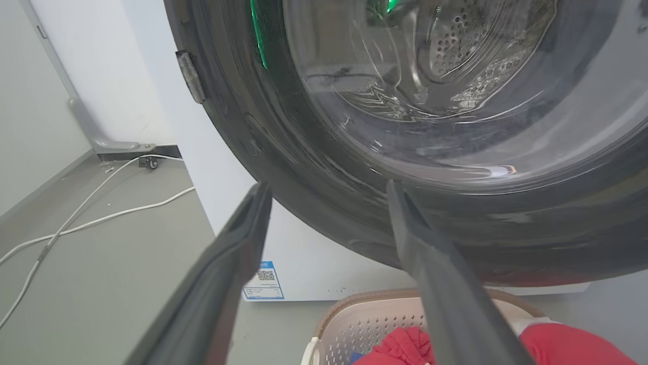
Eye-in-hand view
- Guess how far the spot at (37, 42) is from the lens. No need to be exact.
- It's 85 centimeters away.
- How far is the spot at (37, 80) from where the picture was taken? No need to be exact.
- About 86 centimeters from the camera.
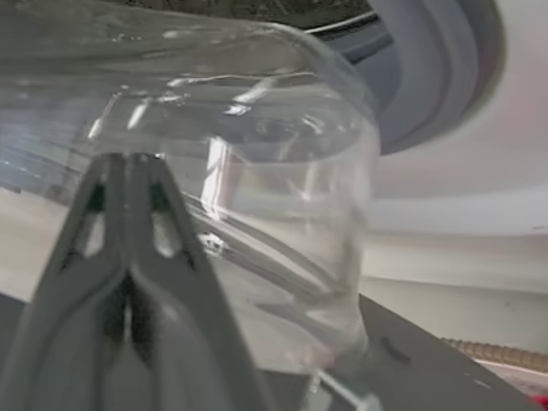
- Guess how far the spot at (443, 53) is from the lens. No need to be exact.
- It's 24 centimeters away.
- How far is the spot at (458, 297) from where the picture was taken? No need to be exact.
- About 59 centimeters from the camera.
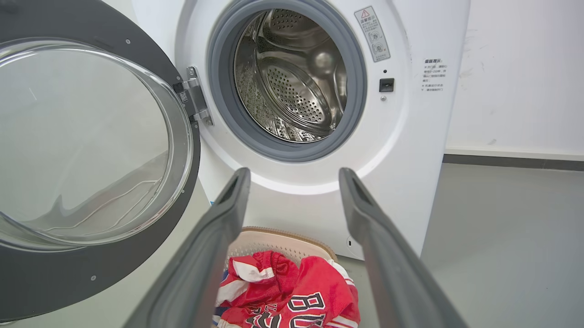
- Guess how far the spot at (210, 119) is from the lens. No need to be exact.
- It's 56 centimeters away.
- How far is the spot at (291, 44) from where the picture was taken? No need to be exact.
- About 76 centimeters from the camera.
